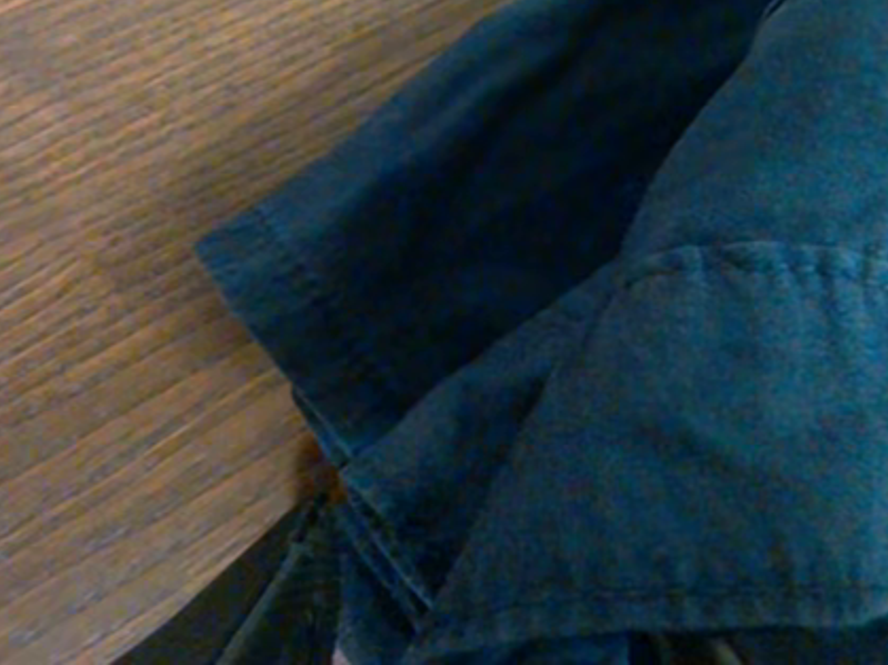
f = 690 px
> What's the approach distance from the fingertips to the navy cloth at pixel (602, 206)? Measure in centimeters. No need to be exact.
6
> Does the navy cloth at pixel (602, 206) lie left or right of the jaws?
right
